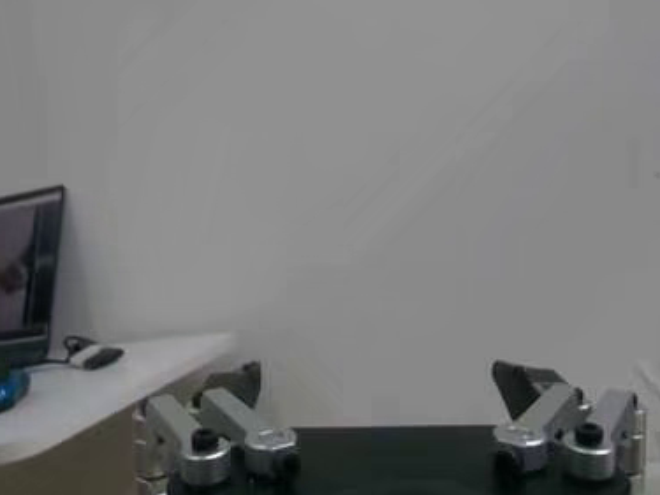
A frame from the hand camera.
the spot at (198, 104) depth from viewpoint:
765 mm
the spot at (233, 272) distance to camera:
764 mm
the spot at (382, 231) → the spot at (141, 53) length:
409 mm
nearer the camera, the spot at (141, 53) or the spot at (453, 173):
the spot at (453, 173)
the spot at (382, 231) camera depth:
708 mm
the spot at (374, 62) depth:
700 mm
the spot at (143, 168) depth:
792 mm
